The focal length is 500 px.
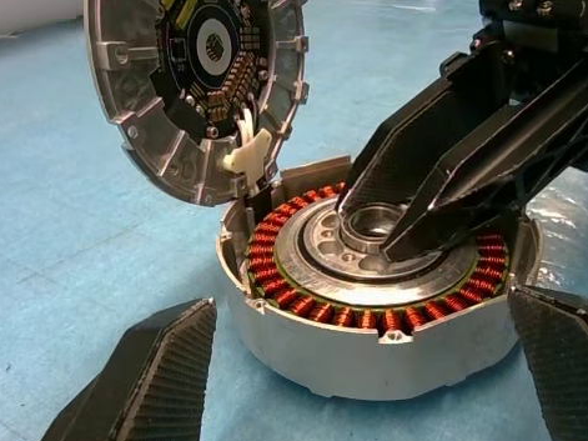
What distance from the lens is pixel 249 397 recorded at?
13.1 cm

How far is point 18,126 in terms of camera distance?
0.282m

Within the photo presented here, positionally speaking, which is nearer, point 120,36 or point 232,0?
point 120,36

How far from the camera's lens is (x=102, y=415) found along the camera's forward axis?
0.207ft

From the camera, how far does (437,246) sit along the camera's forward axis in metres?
0.131

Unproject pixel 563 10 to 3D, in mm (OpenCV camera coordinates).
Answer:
(69, -54, 124)

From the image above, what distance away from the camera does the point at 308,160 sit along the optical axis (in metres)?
0.233

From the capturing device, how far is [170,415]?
3.00 inches

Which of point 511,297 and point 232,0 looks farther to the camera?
point 232,0

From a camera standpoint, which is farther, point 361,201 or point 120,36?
point 361,201

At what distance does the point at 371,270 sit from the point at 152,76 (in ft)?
0.239

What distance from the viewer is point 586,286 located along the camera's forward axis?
0.159 metres

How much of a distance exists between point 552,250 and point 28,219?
0.677 feet

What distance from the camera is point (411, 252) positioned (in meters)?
0.131

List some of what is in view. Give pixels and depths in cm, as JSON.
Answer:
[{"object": "motor housing", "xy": [382, 315], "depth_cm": 11.8}]

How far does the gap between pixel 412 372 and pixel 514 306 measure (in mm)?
28

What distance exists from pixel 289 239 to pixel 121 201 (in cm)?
10.1

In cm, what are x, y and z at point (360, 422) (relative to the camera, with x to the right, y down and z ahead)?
(1.7, 5.2, 12.4)
